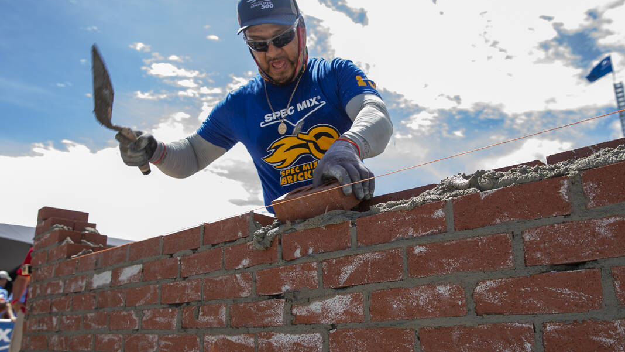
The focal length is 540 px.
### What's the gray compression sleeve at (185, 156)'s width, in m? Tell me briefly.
Best guess: 0.11 meters.

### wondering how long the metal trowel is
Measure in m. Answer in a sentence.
It's 0.36 meters long.

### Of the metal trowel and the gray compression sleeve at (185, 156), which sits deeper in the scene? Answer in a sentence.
The gray compression sleeve sits farther back.

